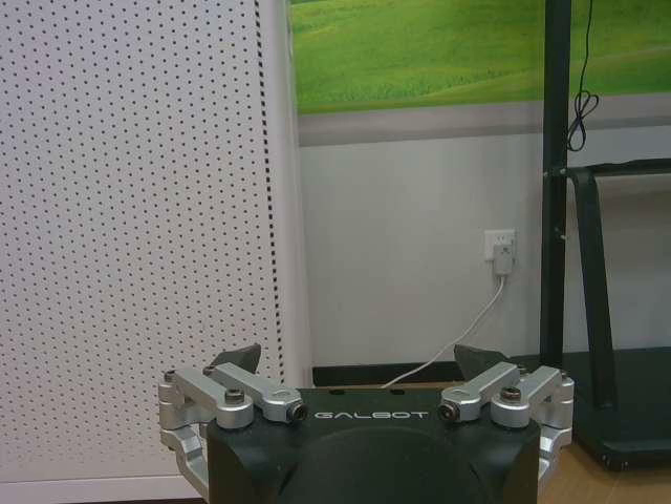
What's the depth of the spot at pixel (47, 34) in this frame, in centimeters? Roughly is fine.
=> Approximately 44 centimeters.
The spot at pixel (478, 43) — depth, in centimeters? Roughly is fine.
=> Roughly 84 centimeters.
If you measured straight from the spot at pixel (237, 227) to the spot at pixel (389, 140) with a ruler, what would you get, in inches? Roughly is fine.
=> I get 21 inches.
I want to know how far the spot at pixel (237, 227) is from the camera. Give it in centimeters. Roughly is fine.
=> Estimated at 48 centimeters.
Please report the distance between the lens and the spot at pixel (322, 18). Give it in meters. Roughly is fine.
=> I'd say 0.84 meters.
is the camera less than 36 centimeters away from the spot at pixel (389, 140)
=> no
